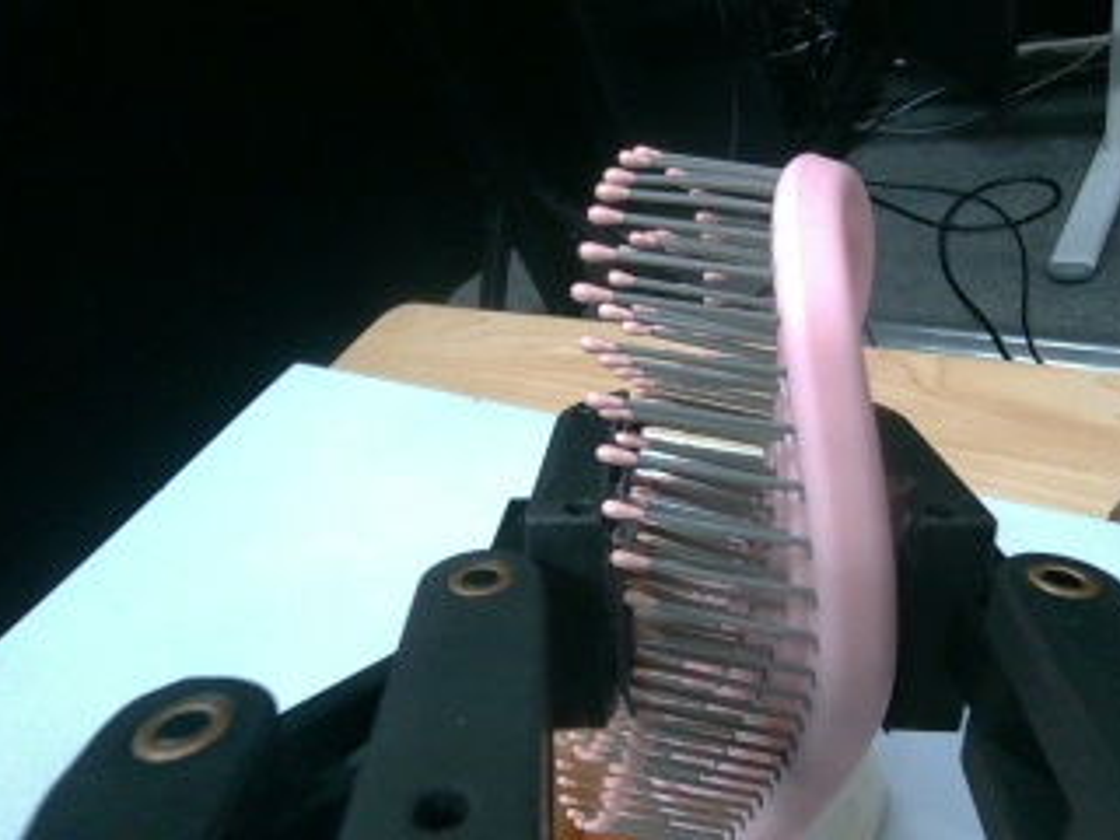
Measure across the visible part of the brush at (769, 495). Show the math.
Real size ≈ 2.8 cm
Endpoints: (618, 491), (884, 499)
Size in the image = √((884 − 618)² + (499 − 491)²) = 266 px
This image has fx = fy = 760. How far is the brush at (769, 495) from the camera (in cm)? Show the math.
Depth = focal length × real size / size in the image = 760 × 2.8 / 266 = 8.0 cm
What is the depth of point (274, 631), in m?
0.371
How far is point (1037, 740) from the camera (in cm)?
6.6
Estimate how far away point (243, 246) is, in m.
1.159
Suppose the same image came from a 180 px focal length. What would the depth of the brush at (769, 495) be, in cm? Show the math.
Depth = focal length × real size / size in the image = 180 × 2.8 / 266 = 1.9 cm
